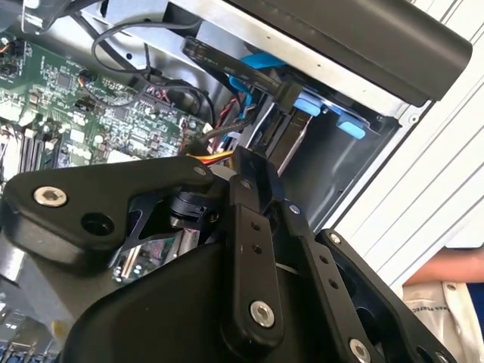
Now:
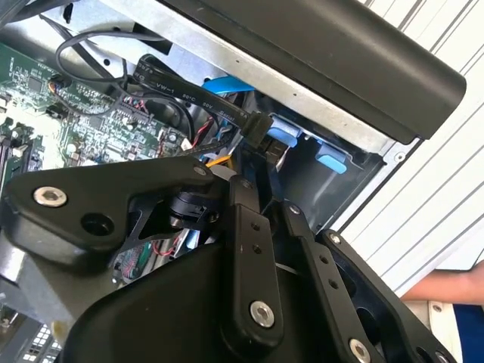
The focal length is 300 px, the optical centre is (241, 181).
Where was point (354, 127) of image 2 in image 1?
[372, 93]
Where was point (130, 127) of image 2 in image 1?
[153, 116]
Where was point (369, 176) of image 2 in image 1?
[386, 139]
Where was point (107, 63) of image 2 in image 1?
[130, 57]
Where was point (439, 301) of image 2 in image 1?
[452, 281]
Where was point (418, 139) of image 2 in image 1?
[430, 101]
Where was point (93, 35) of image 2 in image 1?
[127, 27]
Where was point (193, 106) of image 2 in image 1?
[212, 92]
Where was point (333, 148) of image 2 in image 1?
[352, 116]
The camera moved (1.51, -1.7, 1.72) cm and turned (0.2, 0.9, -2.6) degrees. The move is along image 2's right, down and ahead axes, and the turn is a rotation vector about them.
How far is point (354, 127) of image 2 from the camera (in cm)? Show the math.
Match in image 1: (372, 93)
Lens distortion: small
With the camera's turn undone = (372, 93) rotated by (-0.2, -0.9, 2.6) degrees = (370, 101)
Shift in y = 101 - 127 = -26 px
Pixels from centre = 101 - 181 = -80 px
Depth = (focal length * move down - pixels from centre * move ahead) / shift = (300 * (-1.7) - (-80) * 1.72) / (-26) = (-510 - (-137.6)) / (-26) = -372.4 / (-26) = 14.3 cm
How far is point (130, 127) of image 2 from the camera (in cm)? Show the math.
Match in image 1: (153, 116)
Lens distortion: small
With the camera's turn undone = (153, 116) rotated by (-0.2, -0.9, 2.6) degrees = (151, 113)
Shift in x = 151 - 130 = 21 px
Pixels from centre = 151 - 241 = -90 px
Depth = (focal length * move right - pixels from centre * move ahead) / shift = (300 * 1.51 - (-90) * 1.72) / 21 = (453 - (-154.8)) / 21 = 607.8 / 21 = 28.9 cm
